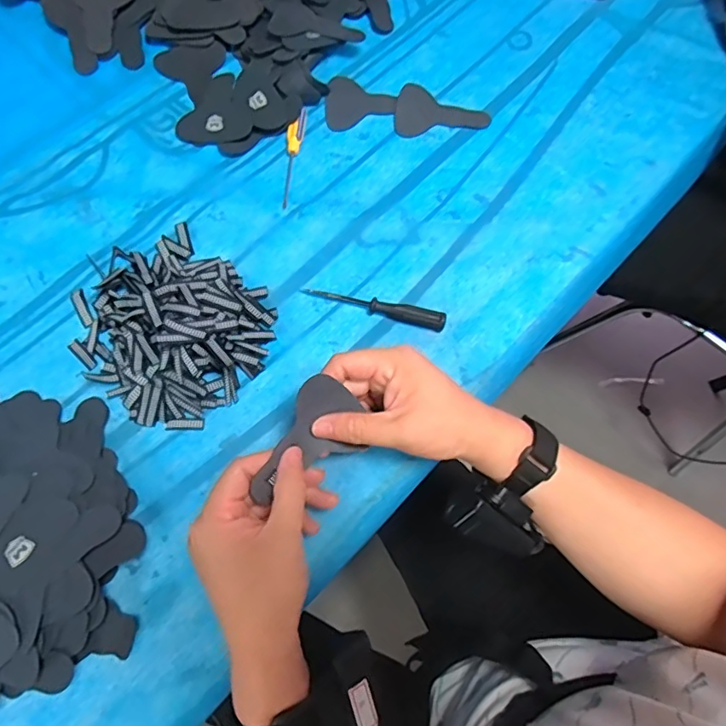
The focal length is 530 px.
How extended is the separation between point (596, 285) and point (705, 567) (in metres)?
0.262

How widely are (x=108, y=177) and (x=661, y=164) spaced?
0.561m

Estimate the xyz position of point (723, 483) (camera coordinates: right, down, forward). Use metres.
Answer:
(0.805, 0.269, 1.178)

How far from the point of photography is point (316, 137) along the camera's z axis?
551mm

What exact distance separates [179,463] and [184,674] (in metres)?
0.150

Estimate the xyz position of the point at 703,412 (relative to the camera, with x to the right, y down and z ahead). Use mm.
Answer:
(764, 112, 1184)

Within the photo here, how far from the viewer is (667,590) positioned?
0.387 meters

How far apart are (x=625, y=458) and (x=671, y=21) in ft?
2.802

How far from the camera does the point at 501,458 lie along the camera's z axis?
389 mm

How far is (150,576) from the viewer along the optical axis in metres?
0.396

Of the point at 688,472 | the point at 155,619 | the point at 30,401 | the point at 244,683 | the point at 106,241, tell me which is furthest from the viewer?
the point at 688,472

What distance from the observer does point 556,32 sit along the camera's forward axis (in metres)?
0.615

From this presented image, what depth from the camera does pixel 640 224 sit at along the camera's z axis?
0.524 meters

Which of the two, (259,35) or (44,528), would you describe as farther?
(259,35)

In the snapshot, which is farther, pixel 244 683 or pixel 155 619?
pixel 155 619

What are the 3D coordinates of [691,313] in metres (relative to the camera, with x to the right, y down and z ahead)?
(0.488, -0.074, 0.784)

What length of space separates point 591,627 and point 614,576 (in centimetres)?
17.7

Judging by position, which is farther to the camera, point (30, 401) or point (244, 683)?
point (30, 401)

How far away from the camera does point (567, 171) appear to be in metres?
0.544

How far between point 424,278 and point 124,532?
0.327 meters

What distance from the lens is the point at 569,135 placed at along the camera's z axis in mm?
562

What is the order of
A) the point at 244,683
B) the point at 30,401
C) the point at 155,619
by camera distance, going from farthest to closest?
1. the point at 30,401
2. the point at 155,619
3. the point at 244,683

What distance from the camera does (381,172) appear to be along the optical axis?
540mm
